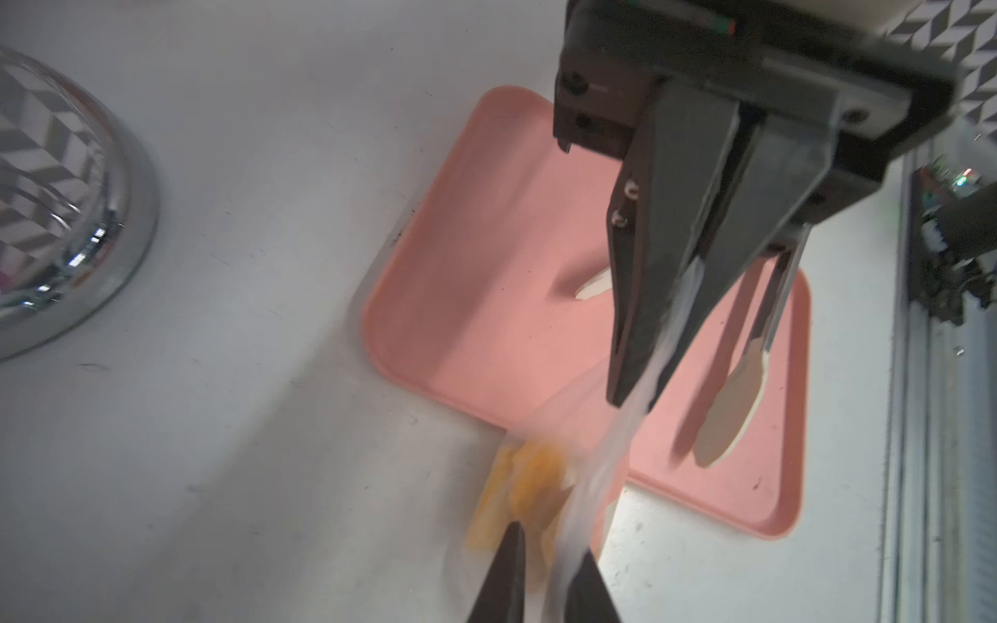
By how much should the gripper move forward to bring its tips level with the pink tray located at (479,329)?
5.0in.
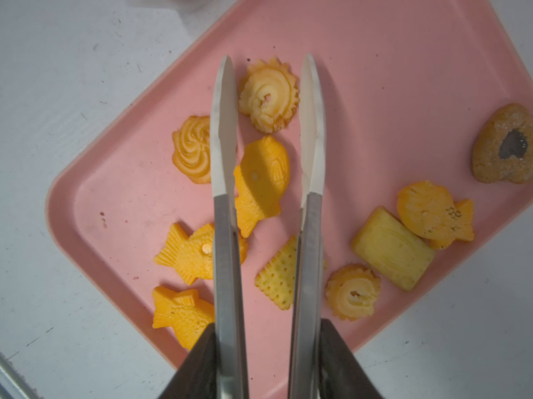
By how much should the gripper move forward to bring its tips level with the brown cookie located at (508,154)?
4.0in.
